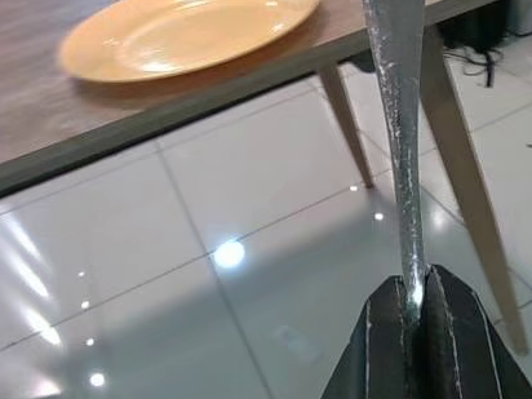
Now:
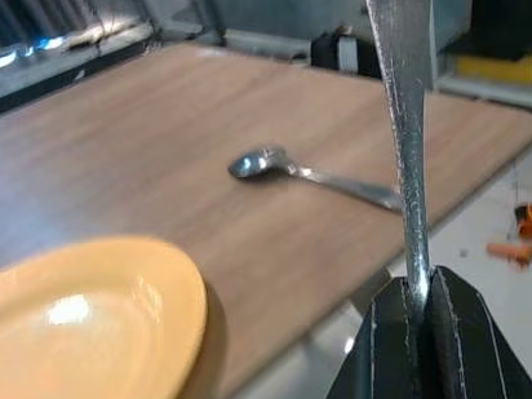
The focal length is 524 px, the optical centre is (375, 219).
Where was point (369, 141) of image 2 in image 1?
out of view
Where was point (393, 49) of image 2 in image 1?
moved
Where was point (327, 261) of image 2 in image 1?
hidden
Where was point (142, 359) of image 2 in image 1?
[270, 22]
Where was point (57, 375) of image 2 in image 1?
[215, 26]
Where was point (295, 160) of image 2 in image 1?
out of view
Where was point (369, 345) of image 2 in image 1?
on the gripper
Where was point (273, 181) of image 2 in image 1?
out of view
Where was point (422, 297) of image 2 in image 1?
on the gripper
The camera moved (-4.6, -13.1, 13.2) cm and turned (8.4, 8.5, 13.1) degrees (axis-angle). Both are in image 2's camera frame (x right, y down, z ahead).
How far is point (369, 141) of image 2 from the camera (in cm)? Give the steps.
In image 1: out of view, so can't triangulate
Estimated depth ≈ 41.2 cm
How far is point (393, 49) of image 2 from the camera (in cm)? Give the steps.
In image 1: it moved, so can't triangulate
Estimated depth ≈ 11.2 cm
